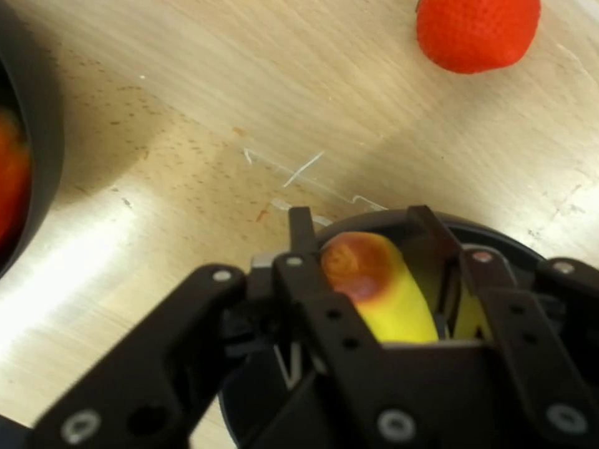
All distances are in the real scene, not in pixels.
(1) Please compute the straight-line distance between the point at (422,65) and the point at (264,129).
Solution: 80 mm
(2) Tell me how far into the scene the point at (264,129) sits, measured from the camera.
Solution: 227 mm
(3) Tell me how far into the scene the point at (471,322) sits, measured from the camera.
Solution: 107 mm
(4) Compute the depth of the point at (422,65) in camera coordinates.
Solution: 211 mm
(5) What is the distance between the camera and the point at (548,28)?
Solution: 203 mm
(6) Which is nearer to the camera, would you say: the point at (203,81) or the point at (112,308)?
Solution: the point at (203,81)
